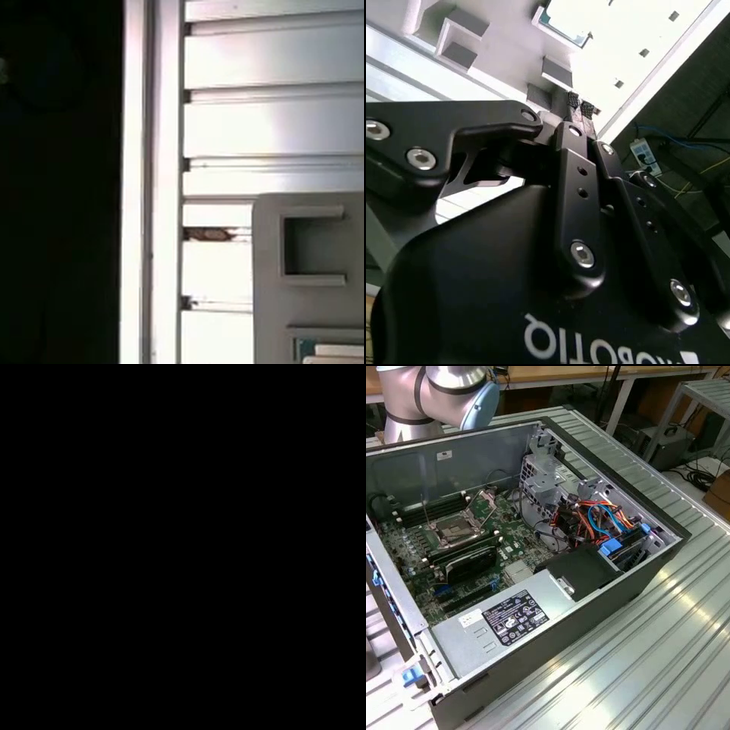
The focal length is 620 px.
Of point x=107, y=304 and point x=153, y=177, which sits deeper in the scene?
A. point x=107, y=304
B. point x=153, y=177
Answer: A
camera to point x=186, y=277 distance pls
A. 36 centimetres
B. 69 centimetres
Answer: A
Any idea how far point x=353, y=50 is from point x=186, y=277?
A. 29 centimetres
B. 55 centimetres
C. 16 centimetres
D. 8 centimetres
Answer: C
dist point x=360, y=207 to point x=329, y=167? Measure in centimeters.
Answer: 3 centimetres.
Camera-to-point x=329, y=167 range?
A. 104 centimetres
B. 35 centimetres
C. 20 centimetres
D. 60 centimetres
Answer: B
